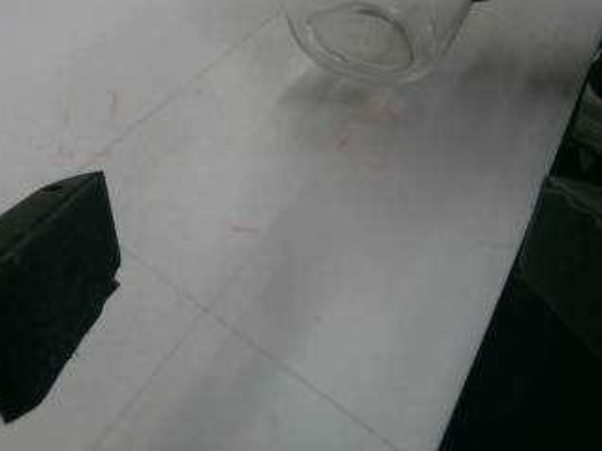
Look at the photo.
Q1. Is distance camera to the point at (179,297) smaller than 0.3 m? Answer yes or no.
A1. yes

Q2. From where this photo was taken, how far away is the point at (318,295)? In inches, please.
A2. roughly 7.2 in

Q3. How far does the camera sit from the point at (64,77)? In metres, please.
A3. roughly 0.219 m

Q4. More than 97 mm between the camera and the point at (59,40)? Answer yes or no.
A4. yes

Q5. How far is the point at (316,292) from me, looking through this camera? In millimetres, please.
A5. roughly 184 mm

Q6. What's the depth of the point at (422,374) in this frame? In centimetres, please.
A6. roughly 17.3 cm

